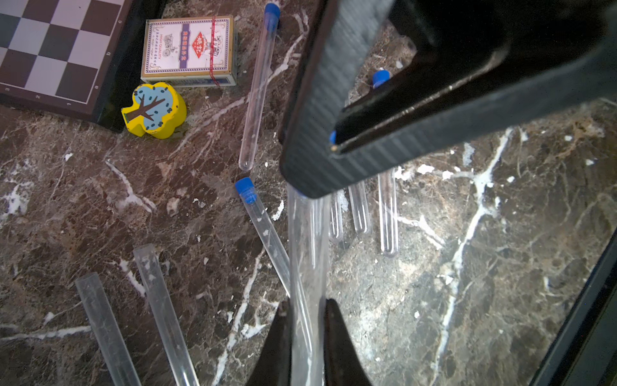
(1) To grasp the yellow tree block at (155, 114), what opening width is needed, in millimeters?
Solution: 51 millimeters
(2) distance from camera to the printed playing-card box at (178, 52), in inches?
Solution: 8.3 inches
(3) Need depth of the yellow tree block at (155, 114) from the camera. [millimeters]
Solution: 206 millimeters
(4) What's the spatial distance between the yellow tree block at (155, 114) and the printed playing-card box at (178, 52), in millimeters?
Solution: 61 millimeters
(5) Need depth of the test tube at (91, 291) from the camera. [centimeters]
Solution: 19.3 centimeters
